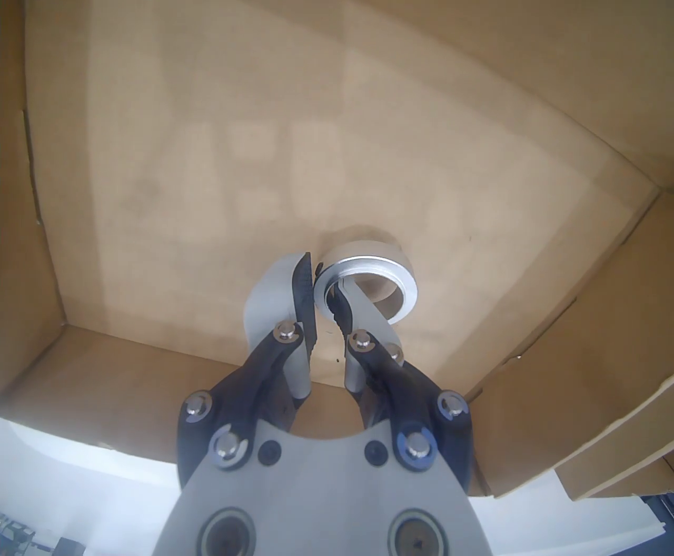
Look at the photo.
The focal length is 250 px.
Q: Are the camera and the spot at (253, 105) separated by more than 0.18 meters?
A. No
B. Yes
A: A
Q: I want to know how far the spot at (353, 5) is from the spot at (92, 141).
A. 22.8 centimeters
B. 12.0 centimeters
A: B
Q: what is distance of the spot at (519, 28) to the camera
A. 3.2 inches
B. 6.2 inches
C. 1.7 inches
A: A
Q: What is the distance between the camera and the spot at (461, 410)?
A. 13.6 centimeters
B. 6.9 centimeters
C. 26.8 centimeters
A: B
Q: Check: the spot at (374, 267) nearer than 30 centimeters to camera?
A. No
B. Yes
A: B
